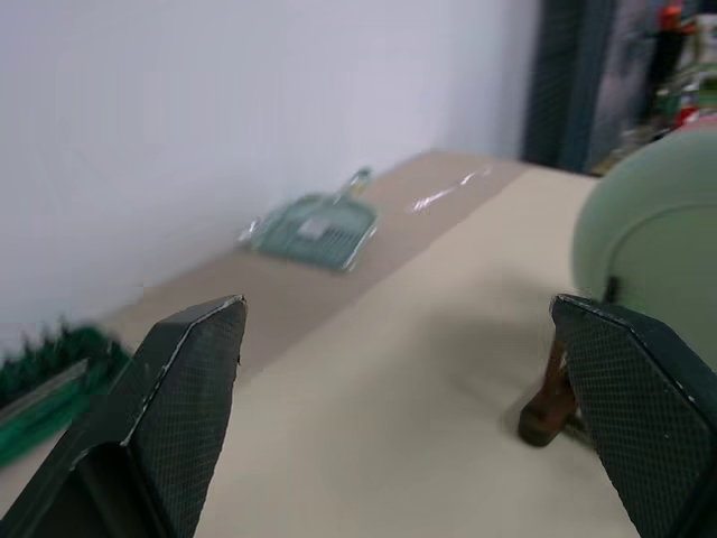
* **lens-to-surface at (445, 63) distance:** 805 millimeters
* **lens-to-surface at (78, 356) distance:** 371 millimeters
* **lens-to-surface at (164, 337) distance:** 72 millimeters
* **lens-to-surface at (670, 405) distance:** 64 millimeters
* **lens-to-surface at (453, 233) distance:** 568 millimeters
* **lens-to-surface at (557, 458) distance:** 296 millimeters
